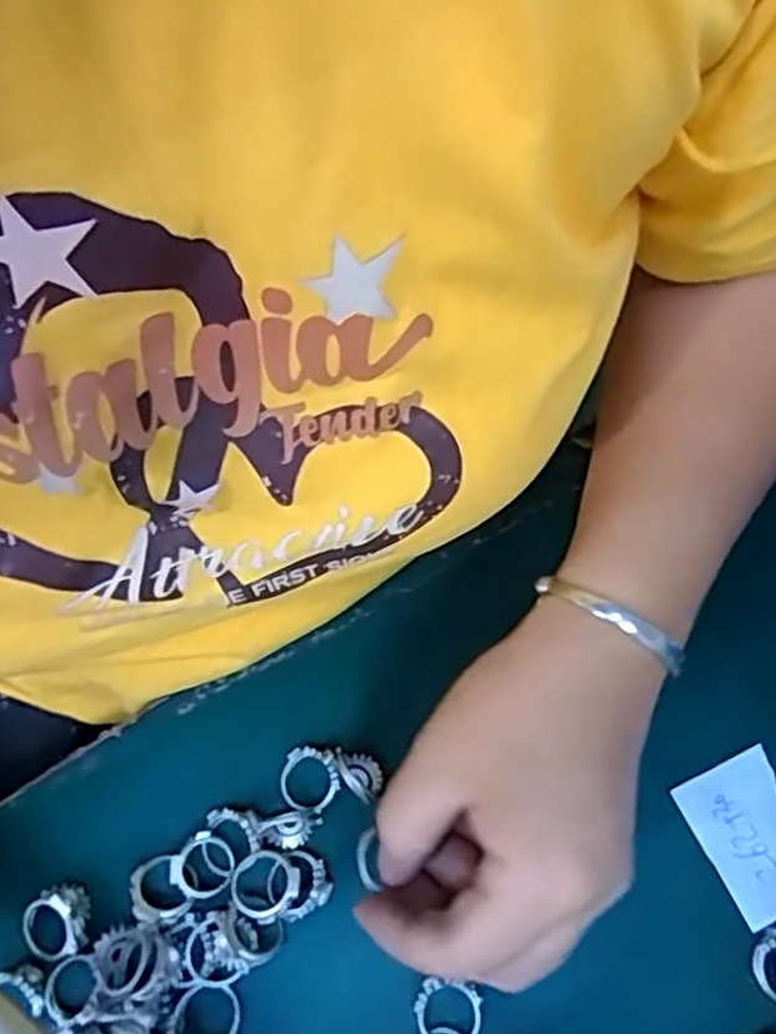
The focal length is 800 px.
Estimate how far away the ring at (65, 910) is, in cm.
28.0
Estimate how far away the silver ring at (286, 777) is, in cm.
29.6
